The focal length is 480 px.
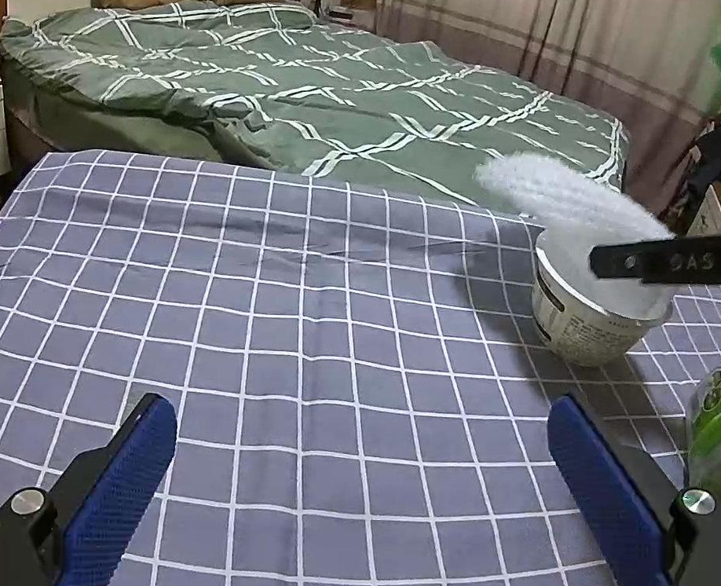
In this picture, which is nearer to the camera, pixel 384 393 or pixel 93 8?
pixel 384 393

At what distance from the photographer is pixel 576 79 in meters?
2.510

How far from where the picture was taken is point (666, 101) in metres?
2.263

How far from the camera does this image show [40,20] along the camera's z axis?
142.6 cm

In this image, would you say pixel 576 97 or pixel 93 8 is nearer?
pixel 93 8

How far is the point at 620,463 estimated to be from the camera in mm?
78

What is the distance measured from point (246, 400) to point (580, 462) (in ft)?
0.500

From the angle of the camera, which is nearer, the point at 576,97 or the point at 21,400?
the point at 21,400

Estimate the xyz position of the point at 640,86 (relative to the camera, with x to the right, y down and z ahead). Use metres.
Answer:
(1.671, -1.202, 2.332)

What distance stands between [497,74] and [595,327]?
2.100 meters

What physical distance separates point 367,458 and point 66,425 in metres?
0.131

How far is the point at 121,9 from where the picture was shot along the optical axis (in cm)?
150.1

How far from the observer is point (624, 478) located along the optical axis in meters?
0.075

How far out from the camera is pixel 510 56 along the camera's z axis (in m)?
2.676

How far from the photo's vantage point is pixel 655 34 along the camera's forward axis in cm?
214.2

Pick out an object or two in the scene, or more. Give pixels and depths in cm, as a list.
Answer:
- checked desk (283, 382): 22.0 cm

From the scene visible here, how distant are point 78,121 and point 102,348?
113.8cm

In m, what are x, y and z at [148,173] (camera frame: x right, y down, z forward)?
(-0.148, -0.082, 0.307)
